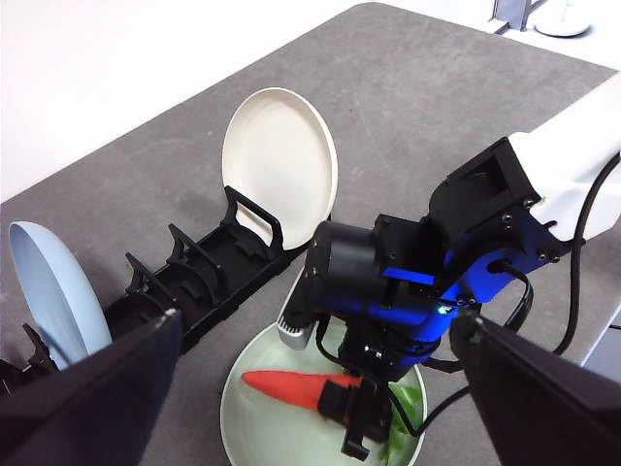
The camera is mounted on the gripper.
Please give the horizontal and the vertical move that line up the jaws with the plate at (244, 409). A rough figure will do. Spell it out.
Seven centimetres to the left; twenty-five centimetres down.
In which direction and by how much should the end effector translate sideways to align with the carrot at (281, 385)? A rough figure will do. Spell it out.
Four centimetres to the left.
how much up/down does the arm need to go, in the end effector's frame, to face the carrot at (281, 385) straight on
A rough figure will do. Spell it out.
Twenty-three centimetres down.
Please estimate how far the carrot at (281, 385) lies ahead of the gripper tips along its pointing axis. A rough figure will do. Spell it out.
Twenty-five centimetres.
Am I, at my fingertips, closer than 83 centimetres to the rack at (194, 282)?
Yes.
